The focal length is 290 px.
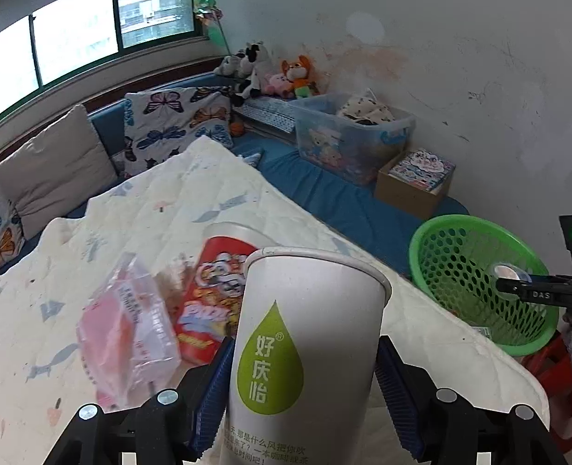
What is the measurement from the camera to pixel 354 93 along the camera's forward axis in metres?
1.16

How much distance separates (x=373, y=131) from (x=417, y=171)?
22.3cm

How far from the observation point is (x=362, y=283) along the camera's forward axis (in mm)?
97

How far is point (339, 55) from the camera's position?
1.11 meters

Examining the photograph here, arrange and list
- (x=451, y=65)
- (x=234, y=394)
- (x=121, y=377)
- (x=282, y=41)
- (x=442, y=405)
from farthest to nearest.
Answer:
(x=282, y=41) > (x=451, y=65) > (x=121, y=377) > (x=234, y=394) > (x=442, y=405)

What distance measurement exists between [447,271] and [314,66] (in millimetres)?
1214

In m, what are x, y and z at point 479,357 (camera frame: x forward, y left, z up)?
(0.212, -0.190, -0.117)

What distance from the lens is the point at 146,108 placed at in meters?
1.26

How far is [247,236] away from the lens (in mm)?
242

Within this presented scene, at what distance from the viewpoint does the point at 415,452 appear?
5.3 centimetres

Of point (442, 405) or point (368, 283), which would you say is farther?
point (368, 283)

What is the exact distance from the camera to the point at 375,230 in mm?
826

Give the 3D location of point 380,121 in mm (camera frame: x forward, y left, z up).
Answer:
(933, -330, 407)

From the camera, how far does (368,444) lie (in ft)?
0.55

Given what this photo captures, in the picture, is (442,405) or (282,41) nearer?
(442,405)

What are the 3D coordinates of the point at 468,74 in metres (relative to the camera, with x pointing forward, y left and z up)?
(0.710, -0.594, 0.563)

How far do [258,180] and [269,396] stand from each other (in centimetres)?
40.8

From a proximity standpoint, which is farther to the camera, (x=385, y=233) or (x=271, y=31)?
(x=271, y=31)

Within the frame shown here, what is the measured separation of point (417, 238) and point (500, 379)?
245mm

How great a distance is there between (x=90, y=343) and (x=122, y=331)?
3.4cm

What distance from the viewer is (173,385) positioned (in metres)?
0.18

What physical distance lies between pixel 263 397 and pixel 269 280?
0.04 metres

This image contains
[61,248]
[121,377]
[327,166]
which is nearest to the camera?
[121,377]
